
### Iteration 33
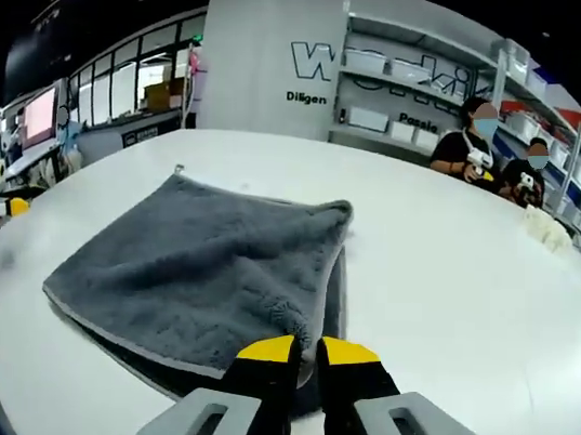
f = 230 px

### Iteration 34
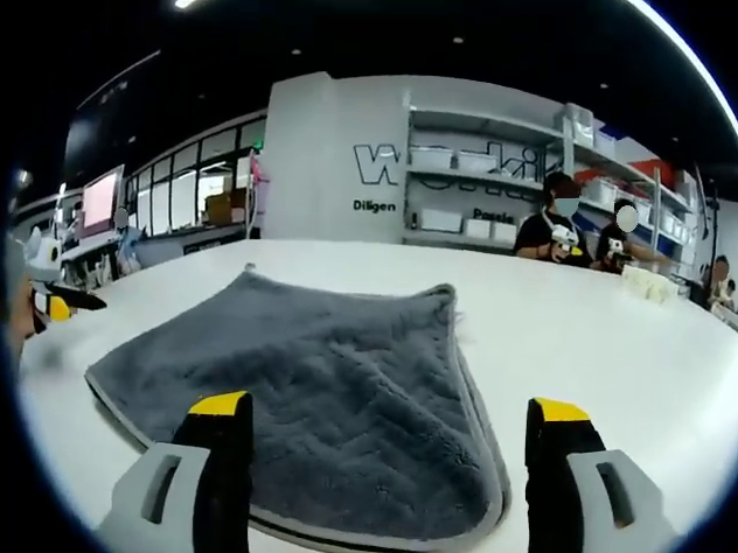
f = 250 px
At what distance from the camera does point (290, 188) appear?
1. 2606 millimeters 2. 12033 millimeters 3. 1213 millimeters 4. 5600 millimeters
1
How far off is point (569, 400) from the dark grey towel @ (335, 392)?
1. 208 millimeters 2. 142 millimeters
1
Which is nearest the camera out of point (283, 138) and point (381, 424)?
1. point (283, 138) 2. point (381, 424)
2
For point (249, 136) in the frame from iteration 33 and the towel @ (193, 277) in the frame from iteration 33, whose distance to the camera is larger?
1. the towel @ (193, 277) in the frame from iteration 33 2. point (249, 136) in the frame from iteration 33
2
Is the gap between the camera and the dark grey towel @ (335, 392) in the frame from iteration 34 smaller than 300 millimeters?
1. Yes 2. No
1
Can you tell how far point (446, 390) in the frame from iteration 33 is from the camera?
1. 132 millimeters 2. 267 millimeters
1
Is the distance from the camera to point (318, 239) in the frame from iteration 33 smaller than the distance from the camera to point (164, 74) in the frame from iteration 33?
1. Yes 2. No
1
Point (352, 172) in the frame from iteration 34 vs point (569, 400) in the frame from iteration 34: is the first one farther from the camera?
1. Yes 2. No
1
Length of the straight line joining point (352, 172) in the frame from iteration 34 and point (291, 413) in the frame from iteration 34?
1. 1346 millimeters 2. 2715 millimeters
2
